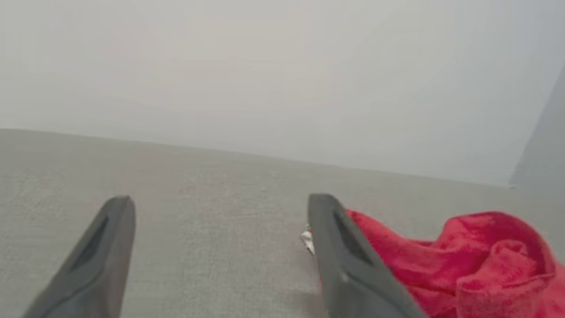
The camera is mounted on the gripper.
Measure point (302, 17) to point (445, 71), straight line. Give it in mm.
=> 256 millimetres.
Measure point (71, 59) to point (499, 215), straight line. Give it in mm.
=> 630 millimetres.
Measure point (98, 3) to point (275, 138), straight line. Give it in mm.
=> 362 millimetres.
